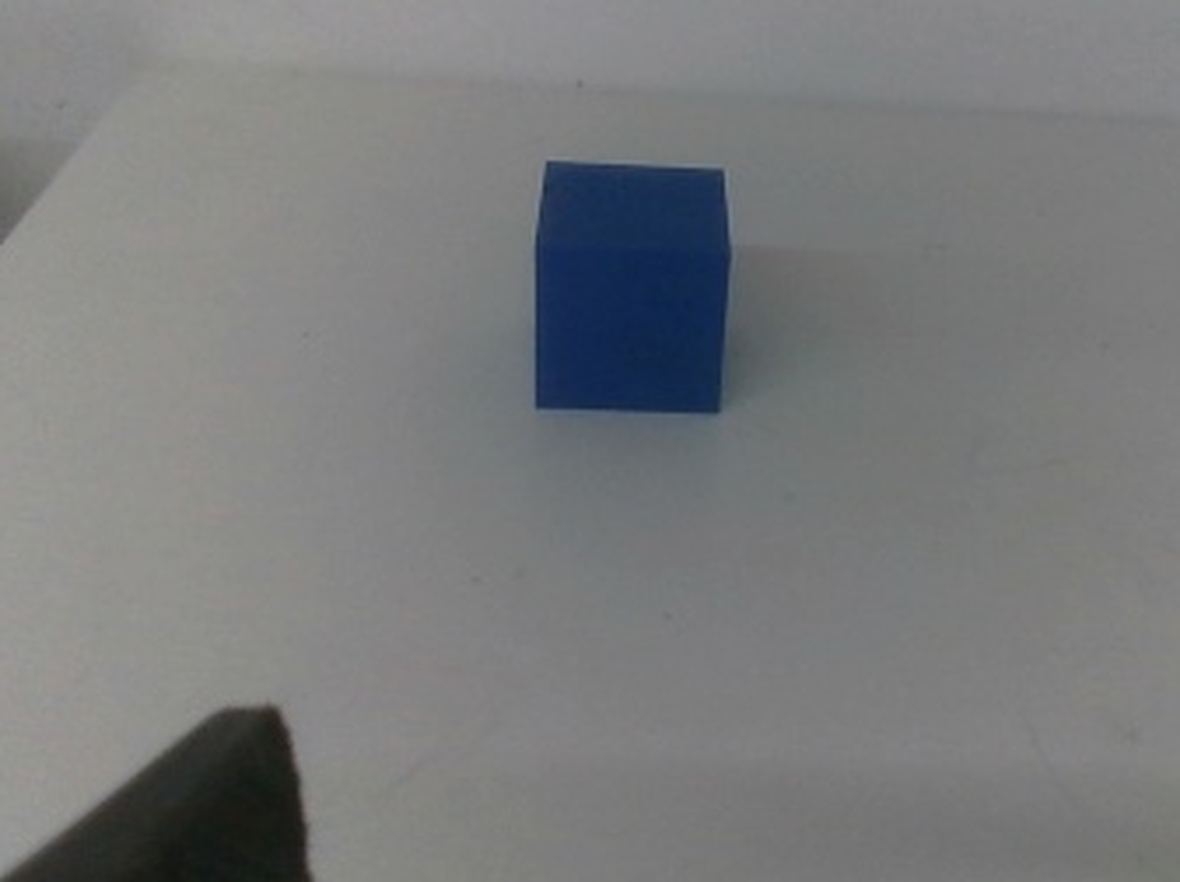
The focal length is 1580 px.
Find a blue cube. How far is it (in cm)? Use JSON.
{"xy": [632, 285], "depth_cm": 41.4}
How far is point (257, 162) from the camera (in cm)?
56.1
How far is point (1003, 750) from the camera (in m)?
0.34
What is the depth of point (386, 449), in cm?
41.6
